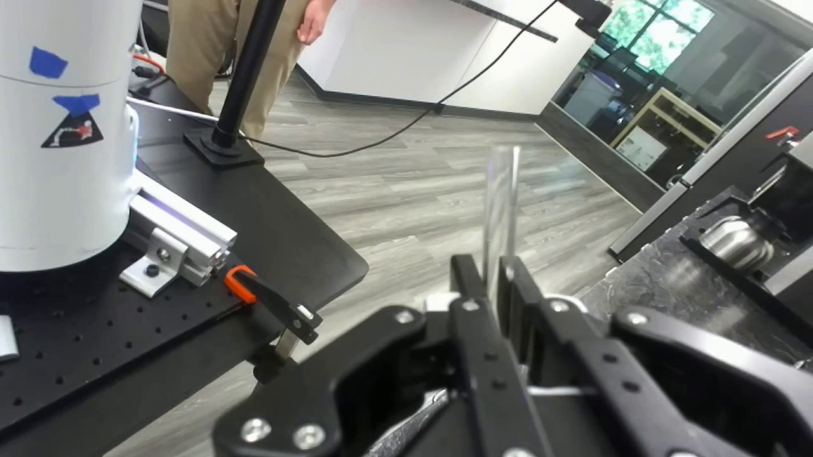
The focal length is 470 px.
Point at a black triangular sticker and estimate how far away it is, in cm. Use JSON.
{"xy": [77, 132], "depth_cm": 30.3}
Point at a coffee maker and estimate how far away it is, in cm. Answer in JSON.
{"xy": [754, 245], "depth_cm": 123.2}
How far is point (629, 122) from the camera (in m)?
4.60
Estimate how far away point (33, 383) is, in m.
0.33
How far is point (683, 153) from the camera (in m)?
4.36
